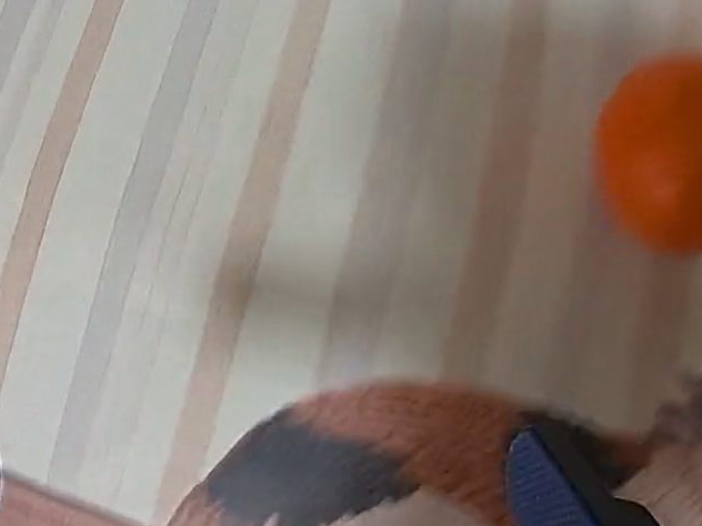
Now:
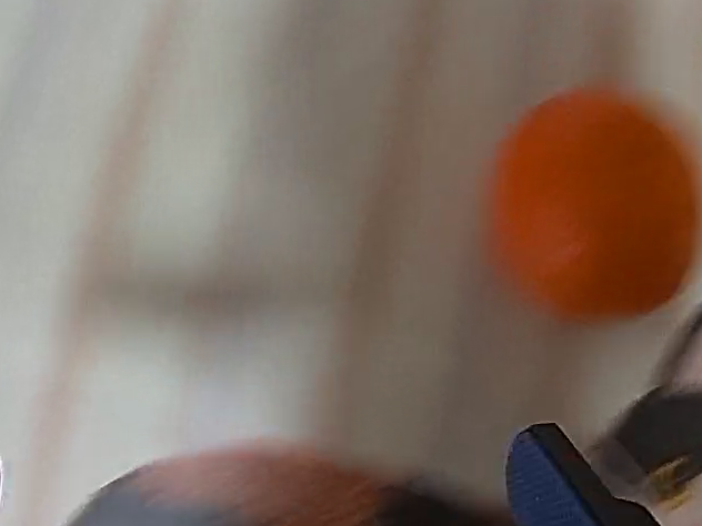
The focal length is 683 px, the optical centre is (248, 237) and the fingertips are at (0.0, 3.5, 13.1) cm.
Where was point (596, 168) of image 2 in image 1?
[686, 118]
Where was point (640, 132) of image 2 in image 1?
out of view
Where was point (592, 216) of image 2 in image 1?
[685, 163]
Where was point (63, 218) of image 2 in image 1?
[214, 192]
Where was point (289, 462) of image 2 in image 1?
[424, 396]
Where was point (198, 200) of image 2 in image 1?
[336, 173]
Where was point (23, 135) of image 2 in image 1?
[176, 124]
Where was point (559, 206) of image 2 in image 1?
[656, 156]
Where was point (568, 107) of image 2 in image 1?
[658, 72]
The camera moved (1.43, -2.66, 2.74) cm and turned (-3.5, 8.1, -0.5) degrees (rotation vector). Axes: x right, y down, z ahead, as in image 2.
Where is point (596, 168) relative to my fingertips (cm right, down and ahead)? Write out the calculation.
Match in image 1: (686, 118)
Lens distortion: too large to triangulate
Depth by eye ≈ 15.4 cm
Right of the camera ≈ 8.7 cm
Down from the camera ≈ -1.7 cm
Offset = (right, down, depth) - fingertips = (8.7, -1.7, 15.4) - (0.0, 3.5, 13.1) = (8.7, -5.2, 2.3) cm
Between the fingers? no
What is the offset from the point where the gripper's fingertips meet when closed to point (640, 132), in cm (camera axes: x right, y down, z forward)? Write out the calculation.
Match in image 1: out of view, so can't triangulate
Depth by eye ≈ 15.8 cm
Right of the camera ≈ 10.4 cm
Down from the camera ≈ -2.8 cm
Offset = (right, down, depth) - fingertips = (10.4, -2.8, 15.8) - (0.0, 3.5, 13.1) = (10.4, -6.3, 2.7) cm
Between the fingers? no
